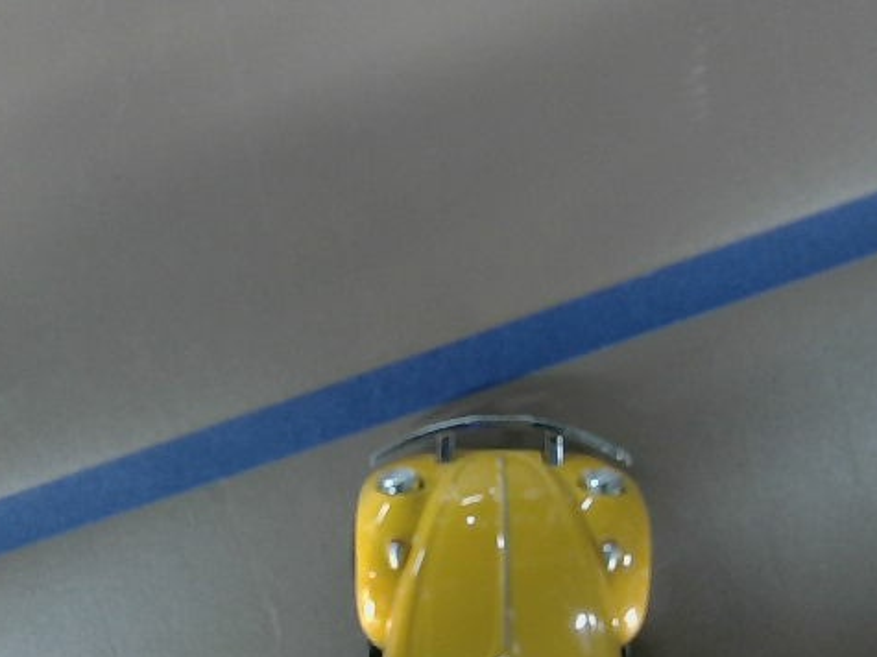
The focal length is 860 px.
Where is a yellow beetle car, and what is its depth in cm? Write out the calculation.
Pixel: (504, 549)
Edge pixels: (372, 643), (626, 643)
Size in pixels = 626 - 372 = 254 px
Real size ≈ 4.0 cm
Distance = focal length · real size / size in pixels = 860 · 4.0 / 254 = 13.5 cm
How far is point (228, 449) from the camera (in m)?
0.163
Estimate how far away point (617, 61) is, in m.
0.154
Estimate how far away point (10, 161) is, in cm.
16.3
